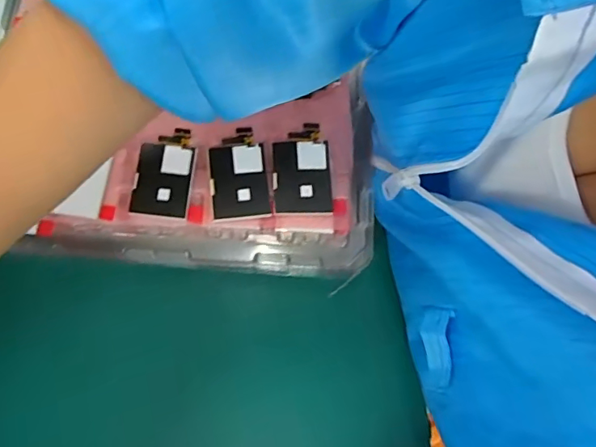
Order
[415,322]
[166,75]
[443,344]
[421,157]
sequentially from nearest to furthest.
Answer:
[166,75]
[421,157]
[443,344]
[415,322]

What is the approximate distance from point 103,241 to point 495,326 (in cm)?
21.8

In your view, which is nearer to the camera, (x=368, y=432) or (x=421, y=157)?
(x=421, y=157)

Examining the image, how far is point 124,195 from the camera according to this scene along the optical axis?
29.8 cm

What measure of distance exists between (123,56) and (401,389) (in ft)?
0.894

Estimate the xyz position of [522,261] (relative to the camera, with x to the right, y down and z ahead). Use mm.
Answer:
(82, 13, 201)

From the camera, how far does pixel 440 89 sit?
0.774ft

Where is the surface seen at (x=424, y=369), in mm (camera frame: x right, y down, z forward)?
(67, 79, 294)

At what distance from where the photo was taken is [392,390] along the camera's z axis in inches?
13.69

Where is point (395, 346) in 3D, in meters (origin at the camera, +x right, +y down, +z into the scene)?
(0.065, 0.082, 0.362)

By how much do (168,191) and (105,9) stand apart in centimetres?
14.2

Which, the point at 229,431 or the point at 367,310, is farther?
the point at 367,310

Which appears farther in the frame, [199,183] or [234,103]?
[199,183]

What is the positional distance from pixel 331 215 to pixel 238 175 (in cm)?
6.1

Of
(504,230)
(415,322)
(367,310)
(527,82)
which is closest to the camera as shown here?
(527,82)

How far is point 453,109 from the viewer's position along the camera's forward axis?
22.7 cm

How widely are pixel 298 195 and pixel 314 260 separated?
4.1 cm

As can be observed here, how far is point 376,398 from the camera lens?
1.137 ft

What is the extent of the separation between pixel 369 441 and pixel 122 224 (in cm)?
20.2

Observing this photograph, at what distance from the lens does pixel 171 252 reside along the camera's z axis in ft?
0.992

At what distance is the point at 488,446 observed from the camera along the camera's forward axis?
232 millimetres

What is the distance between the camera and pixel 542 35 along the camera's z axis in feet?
0.502

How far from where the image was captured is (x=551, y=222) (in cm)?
21.7
